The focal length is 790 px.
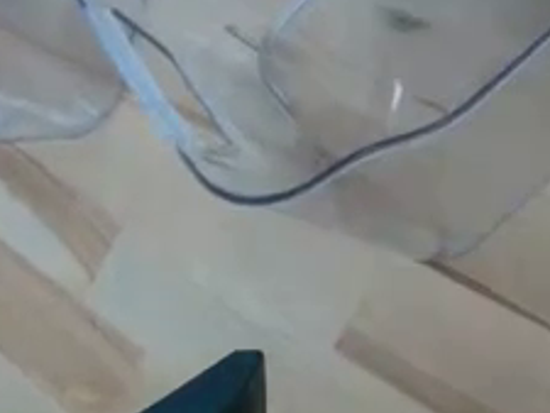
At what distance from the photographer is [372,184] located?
1.019 feet

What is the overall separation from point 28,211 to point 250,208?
0.459ft

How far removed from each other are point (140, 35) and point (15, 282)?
0.451 ft

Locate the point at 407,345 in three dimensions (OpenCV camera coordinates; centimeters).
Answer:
(4.8, 5.0, 28.0)

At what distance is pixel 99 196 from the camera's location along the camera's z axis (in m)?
0.396

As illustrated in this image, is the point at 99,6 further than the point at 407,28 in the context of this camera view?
Yes

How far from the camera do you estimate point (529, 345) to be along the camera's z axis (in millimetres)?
255

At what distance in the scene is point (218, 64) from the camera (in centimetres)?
37.8

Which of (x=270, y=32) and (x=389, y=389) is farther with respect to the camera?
(x=270, y=32)

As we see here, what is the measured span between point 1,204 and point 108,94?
8.4 cm

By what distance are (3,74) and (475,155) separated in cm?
29.2

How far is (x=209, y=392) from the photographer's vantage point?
0.297 feet

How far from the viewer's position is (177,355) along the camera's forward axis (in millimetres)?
338

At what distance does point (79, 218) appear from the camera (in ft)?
1.308

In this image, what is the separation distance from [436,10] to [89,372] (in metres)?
0.216

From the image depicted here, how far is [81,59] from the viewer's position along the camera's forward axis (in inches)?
17.17

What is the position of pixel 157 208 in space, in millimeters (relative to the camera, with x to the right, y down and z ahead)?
(-52, 2, 372)

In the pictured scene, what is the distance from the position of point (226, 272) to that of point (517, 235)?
0.125 m

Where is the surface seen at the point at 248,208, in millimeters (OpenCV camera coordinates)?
(-10, 1, 342)

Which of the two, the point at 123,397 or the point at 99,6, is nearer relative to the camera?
the point at 123,397

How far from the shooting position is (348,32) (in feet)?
1.124
